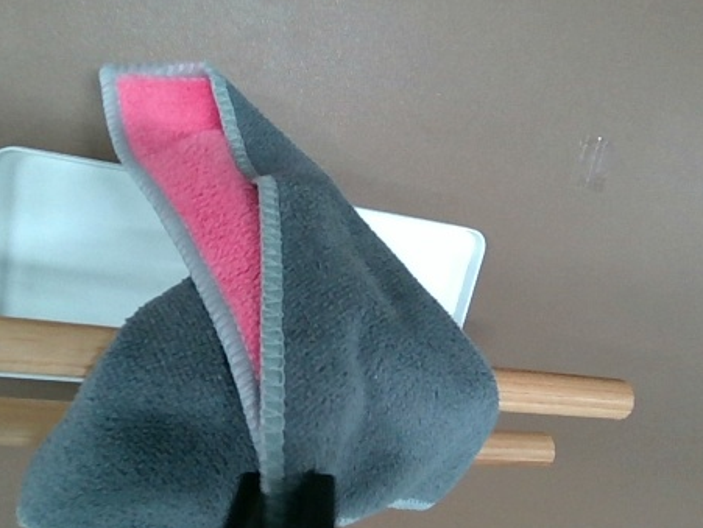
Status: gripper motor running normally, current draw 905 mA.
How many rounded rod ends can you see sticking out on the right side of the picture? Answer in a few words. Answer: Two rod ends.
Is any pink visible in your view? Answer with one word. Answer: Yes
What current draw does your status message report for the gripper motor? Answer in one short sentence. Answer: The gripper motor is drawing 905 mA.
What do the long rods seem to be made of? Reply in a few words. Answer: Light-coloured wood.
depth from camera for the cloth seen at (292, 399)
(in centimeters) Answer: 14.9 centimetres
